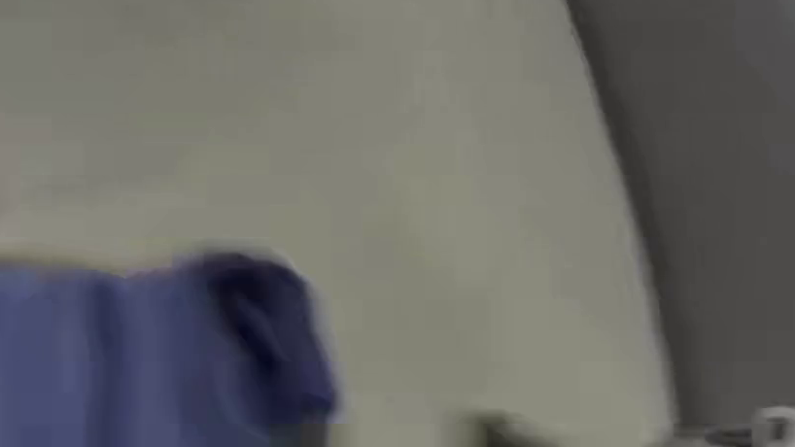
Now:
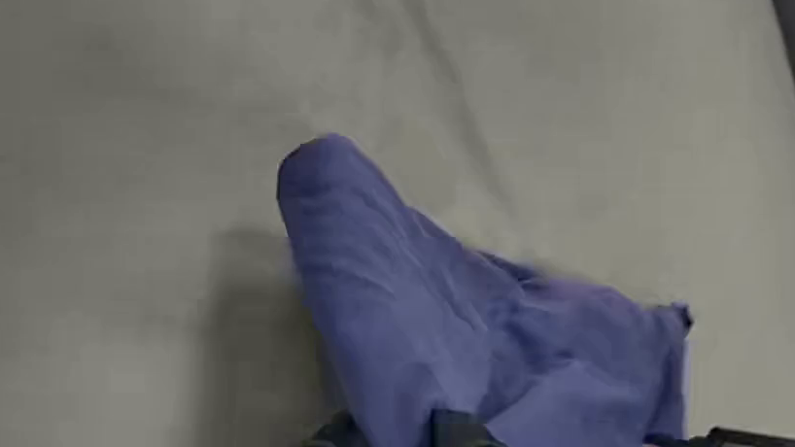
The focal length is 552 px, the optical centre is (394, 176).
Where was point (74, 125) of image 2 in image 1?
out of view
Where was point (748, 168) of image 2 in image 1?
[457, 110]
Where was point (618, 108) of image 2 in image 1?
[174, 63]
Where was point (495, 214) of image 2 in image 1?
out of view
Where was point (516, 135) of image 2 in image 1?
out of view
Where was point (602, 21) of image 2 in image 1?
out of view
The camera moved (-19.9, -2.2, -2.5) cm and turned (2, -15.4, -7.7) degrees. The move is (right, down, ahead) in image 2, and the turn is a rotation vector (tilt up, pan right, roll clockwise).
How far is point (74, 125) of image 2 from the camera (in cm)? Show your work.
Same point in image 1: out of view, so can't triangulate
Estimated depth ≈ 15.4 cm
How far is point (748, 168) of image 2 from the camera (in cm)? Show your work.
Same point in image 1: (457, 110)
Lens distortion: too large to triangulate
Estimated depth ≈ 59.0 cm
